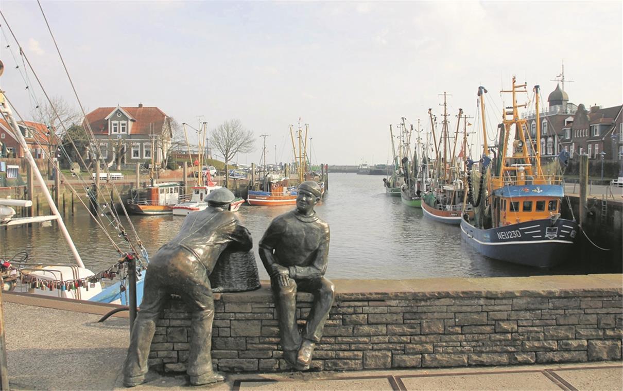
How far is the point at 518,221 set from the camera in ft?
70.0

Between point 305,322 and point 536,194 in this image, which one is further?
point 536,194

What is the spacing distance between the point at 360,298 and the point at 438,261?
759 inches

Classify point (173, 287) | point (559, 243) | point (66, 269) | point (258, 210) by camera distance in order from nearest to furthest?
point (173, 287), point (66, 269), point (559, 243), point (258, 210)

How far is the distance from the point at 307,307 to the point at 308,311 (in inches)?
1.5

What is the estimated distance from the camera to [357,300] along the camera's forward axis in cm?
459

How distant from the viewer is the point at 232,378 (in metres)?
4.46

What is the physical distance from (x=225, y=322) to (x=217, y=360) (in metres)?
0.36

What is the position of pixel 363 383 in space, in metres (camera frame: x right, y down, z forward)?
(0.46, 1.66, 4.38)

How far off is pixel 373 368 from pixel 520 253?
18072 millimetres

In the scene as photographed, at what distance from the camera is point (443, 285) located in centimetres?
486

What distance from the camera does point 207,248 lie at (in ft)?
14.5

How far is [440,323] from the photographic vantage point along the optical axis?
4.68 meters

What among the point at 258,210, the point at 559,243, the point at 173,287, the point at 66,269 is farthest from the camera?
the point at 258,210

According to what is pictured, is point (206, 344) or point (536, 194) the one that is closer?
point (206, 344)

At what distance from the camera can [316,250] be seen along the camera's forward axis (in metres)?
4.67

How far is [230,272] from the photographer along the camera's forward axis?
4660 millimetres

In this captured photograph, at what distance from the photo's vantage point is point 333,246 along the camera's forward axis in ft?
86.4

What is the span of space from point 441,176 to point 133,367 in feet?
163

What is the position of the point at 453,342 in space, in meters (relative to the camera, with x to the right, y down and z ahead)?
(1.35, 1.40, 4.69)

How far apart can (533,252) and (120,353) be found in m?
18.8

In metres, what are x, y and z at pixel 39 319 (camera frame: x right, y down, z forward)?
(-3.57, 1.63, 6.50)

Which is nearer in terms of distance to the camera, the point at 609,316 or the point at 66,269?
the point at 609,316
